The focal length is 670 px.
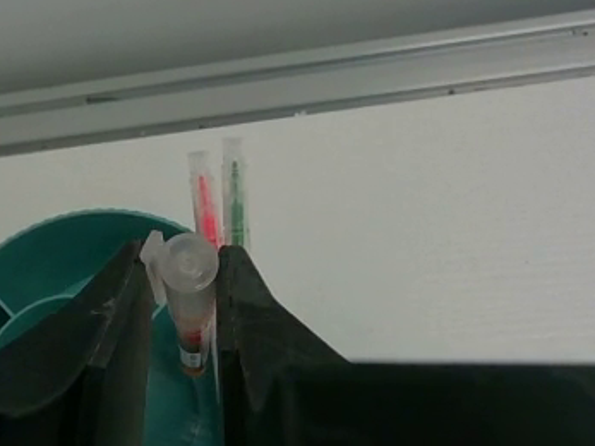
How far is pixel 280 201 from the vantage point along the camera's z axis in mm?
366

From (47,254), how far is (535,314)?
0.228 m

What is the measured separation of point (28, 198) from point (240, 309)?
1.020 ft

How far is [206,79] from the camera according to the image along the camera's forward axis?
1.379 ft

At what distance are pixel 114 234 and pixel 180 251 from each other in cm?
15.8

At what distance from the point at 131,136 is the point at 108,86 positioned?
44 mm

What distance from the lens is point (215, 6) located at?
1.315 feet

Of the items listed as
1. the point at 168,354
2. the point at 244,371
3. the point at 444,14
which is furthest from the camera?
the point at 444,14

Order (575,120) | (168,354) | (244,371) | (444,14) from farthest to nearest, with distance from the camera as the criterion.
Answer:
(444,14), (575,120), (168,354), (244,371)

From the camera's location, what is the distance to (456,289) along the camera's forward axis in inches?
13.52

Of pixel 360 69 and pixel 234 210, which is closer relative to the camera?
pixel 234 210

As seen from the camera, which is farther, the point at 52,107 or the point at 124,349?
the point at 52,107

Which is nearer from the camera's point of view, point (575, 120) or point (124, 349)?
point (124, 349)

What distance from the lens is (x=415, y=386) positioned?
3.6 cm

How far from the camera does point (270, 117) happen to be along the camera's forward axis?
0.401 m

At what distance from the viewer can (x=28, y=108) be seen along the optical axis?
0.420 meters

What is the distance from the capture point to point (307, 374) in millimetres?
36

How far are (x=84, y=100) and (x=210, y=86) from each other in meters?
0.083

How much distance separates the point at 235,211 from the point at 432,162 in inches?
4.29

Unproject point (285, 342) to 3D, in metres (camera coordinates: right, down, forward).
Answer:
(-0.002, 0.016, 0.090)

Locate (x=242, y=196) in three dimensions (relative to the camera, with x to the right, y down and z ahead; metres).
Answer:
(-0.030, -0.014, 0.360)

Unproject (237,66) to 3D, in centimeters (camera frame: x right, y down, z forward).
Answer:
(-3.8, -9.9, 42.0)

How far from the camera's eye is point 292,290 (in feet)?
1.139
